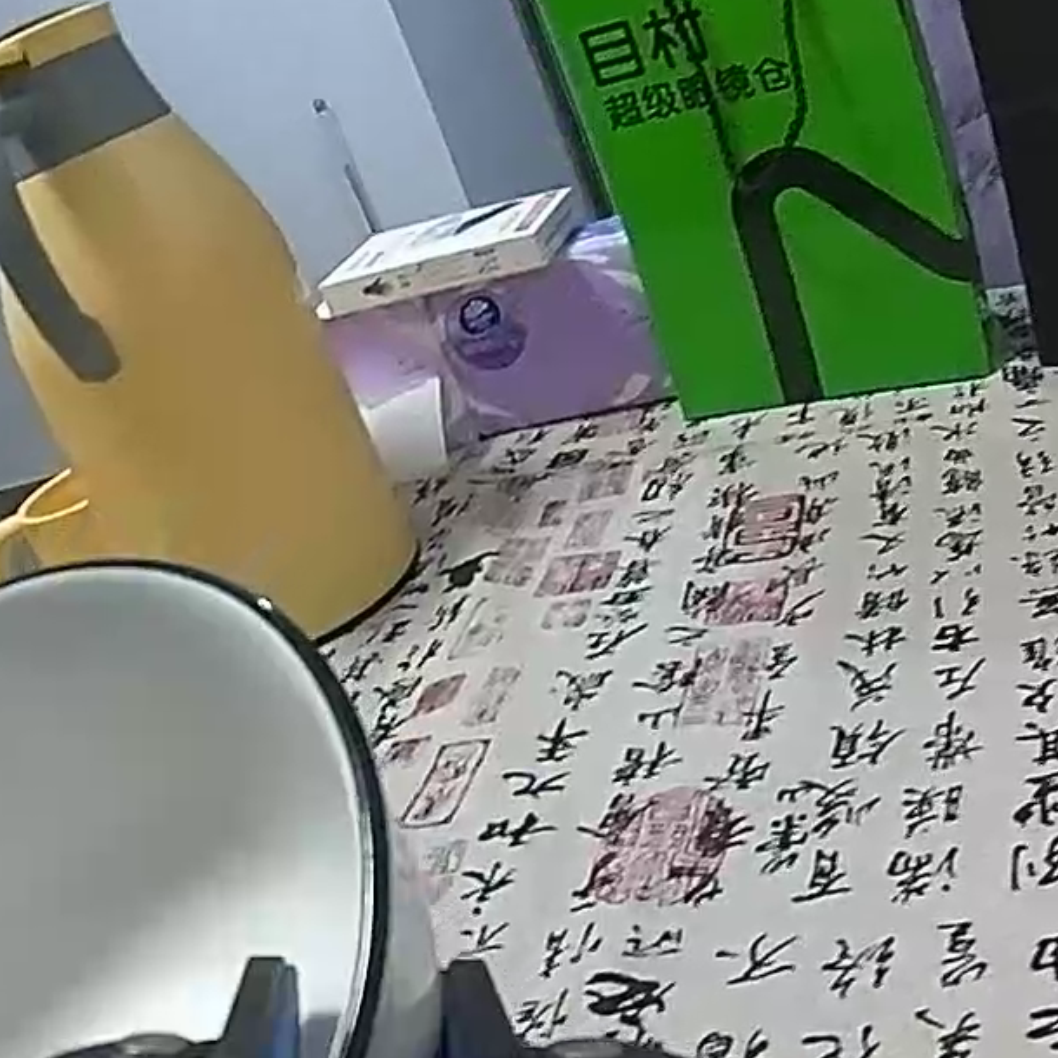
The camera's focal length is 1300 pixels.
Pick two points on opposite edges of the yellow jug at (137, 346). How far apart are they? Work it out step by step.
True span ~ 13.7 cm
Edge pixels: (34, 394), (298, 273)
Span in pixels = sqrt((298 - 34)**2 + (394 - 273)**2) = 290 px
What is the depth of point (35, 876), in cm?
17.5
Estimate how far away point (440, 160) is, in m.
2.86
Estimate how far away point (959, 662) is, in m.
0.43
